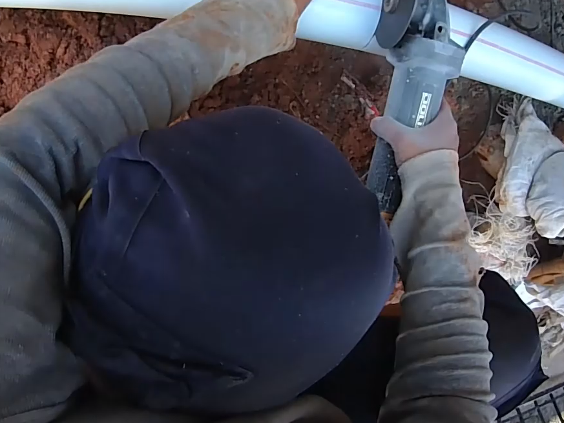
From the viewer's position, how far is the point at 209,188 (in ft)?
0.538

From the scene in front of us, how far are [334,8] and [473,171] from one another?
48.2cm

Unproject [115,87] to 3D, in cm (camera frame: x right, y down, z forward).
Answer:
(-11.0, -7.8, 23.4)

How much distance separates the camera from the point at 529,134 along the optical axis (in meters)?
0.551

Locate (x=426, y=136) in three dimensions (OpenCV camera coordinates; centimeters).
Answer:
(14.4, -7.1, 37.2)

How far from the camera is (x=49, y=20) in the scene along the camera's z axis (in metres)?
0.407

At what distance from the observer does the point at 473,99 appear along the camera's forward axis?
0.646 m

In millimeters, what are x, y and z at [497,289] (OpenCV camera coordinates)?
(263, 107, 437)

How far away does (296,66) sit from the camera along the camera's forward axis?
62.2cm

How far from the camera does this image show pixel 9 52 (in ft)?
1.358

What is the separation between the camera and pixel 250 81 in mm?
601

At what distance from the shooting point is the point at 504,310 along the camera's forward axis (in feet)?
1.390

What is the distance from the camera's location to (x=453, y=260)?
0.355 metres
